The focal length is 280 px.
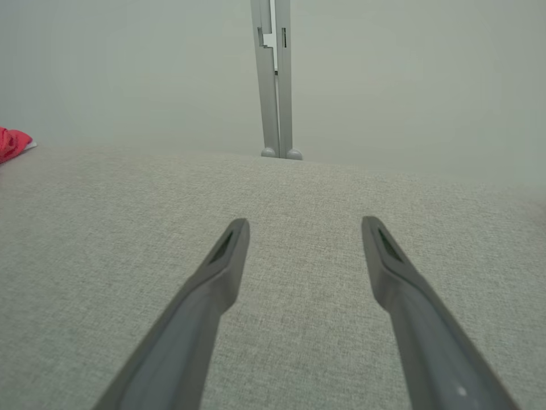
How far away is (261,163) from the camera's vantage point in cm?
36.8

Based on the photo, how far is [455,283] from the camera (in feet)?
0.607

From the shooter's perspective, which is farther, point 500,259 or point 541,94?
point 541,94

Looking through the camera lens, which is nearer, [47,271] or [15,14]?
[47,271]

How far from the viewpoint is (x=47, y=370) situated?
6.32 inches

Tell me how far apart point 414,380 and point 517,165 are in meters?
0.727

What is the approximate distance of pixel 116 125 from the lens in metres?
0.813

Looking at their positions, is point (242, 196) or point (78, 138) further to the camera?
point (78, 138)

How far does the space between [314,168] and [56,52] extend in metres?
0.792

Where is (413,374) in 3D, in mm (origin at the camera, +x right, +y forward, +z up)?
(32, 61, -39)

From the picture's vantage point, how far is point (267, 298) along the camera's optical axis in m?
0.186

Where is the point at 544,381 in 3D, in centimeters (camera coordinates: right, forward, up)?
(14.2, 13.1, -9.3)

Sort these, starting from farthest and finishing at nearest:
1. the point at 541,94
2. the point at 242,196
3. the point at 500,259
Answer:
the point at 541,94
the point at 242,196
the point at 500,259

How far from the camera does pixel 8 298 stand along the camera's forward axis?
0.203 metres

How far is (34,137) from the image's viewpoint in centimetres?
92.4

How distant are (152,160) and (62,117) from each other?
674 mm

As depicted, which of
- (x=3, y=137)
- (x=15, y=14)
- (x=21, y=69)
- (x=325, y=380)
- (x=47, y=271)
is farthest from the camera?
(x=21, y=69)

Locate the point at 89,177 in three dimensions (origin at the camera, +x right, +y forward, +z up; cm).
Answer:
(-21.5, 34.7, 3.2)

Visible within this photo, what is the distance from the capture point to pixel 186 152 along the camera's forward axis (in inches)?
16.45

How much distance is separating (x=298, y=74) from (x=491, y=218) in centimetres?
48.7

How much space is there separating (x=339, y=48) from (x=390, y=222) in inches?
17.76

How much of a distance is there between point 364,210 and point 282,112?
46.3 centimetres

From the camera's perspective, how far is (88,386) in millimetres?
152
